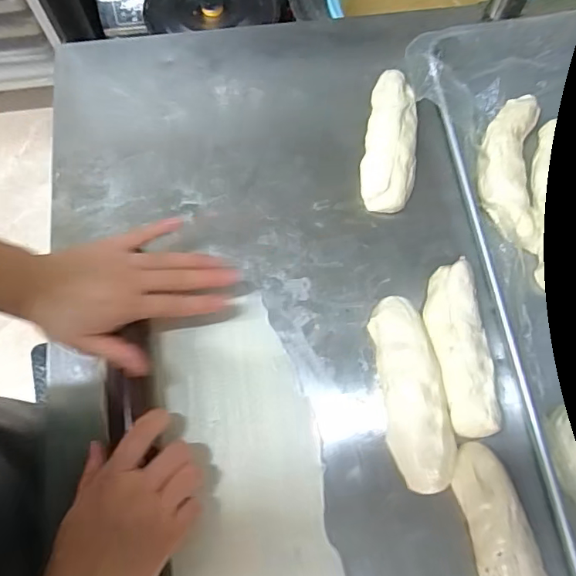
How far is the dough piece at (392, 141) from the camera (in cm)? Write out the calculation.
Opposite edges: (392, 69), (385, 214)
Real span ≈ 15.0 cm
Span in pixels = √((392 - 385)² + (214 - 69)²) = 145 px
Focal length ≈ 500 px
Distance = focal length · real span / span in pixels = 500 · 15.0 / 145 = 51.7 cm
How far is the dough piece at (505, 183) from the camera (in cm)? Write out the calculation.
Opposite edges: (521, 96), (518, 247)
Real span ≈ 15.3 cm
Span in pixels = √((521 - 518)² + (247 - 96)²) = 151 px
Distance = focal length · real span / span in pixels = 500 · 15.3 / 151 = 50.7 cm
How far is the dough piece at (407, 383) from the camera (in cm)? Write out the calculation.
Opposite edges: (388, 296), (432, 494)
Real span ≈ 17.6 cm
Span in pixels = √((432 - 388)² + (494 - 296)²) = 203 px
Distance = focal length · real span / span in pixels = 500 · 17.6 / 203 = 43.3 cm
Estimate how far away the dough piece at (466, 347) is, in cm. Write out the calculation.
Opposite edges: (441, 266), (480, 438)
Real span ≈ 15.9 cm
Span in pixels = √((480 - 441)² + (438 - 266)²) = 176 px
Distance = focal length · real span / span in pixels = 500 · 15.9 / 176 = 45.2 cm
